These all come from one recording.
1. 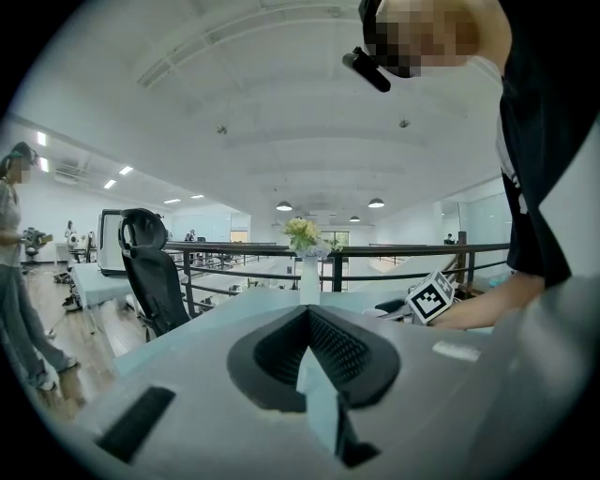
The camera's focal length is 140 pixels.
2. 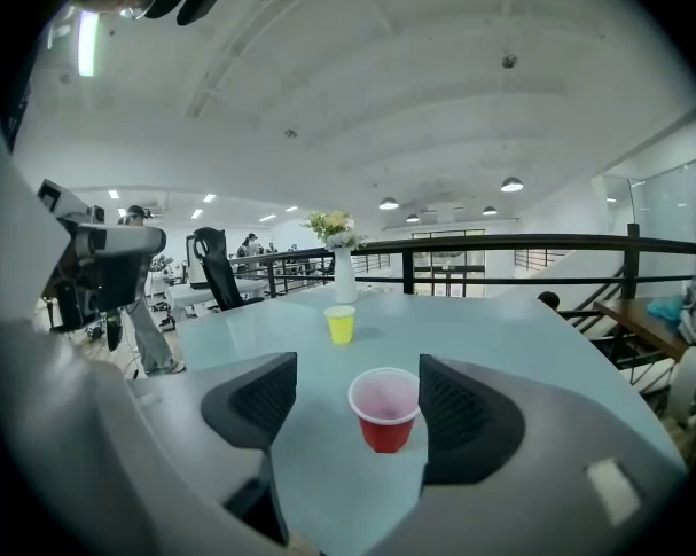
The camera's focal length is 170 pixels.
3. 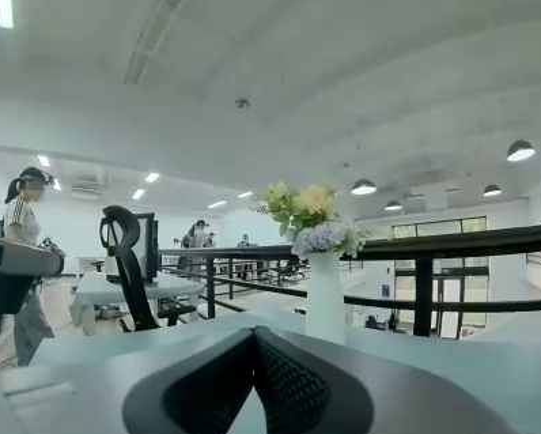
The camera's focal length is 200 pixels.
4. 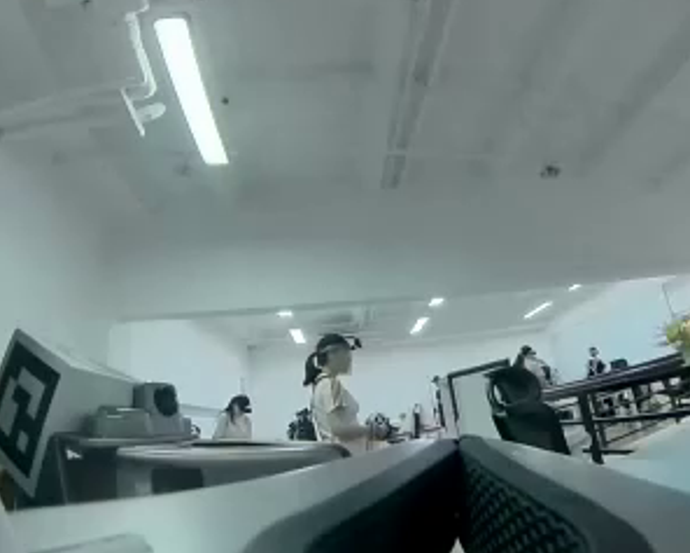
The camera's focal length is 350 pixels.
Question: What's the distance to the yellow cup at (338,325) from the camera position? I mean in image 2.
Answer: 0.39 metres

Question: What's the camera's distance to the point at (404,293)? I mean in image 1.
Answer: 0.72 metres

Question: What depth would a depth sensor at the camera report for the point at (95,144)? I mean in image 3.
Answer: 2.16 metres

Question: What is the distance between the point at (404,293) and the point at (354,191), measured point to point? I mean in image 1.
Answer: 5.30 metres

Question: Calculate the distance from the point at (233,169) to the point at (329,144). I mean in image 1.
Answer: 2.82 metres

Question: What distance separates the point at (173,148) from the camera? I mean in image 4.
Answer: 3.25 metres

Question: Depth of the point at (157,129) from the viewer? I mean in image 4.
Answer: 3.02 metres

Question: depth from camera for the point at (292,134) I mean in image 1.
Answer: 2.96 metres

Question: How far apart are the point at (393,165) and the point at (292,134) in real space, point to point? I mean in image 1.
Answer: 3.14 metres

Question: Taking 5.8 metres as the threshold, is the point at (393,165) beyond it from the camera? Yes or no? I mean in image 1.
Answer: No

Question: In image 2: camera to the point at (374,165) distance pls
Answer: 4.17 metres

